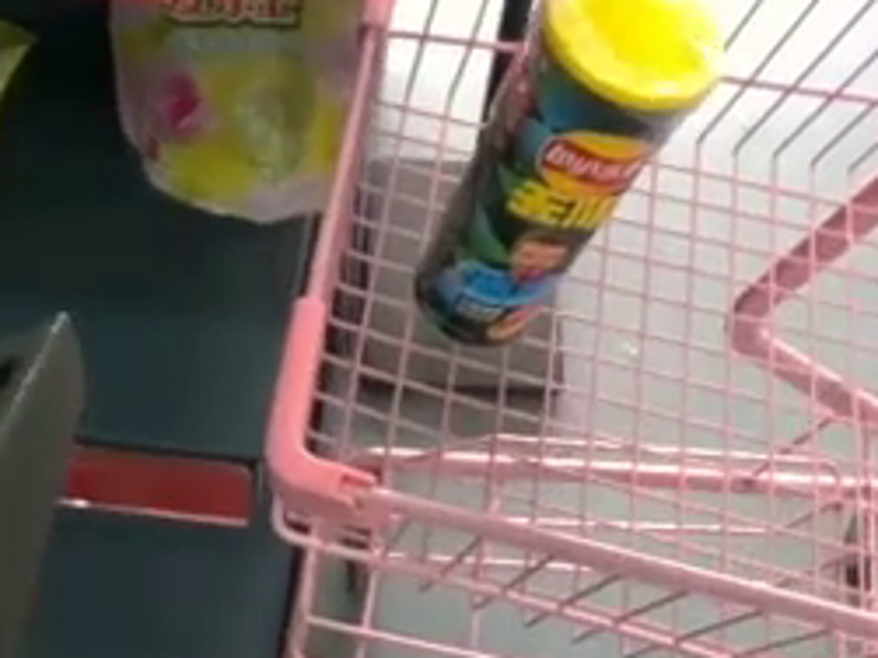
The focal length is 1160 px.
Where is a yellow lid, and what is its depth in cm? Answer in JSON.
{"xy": [627, 15], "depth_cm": 41.6}
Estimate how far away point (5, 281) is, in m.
0.683
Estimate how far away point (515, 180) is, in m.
0.470
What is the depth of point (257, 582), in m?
1.020
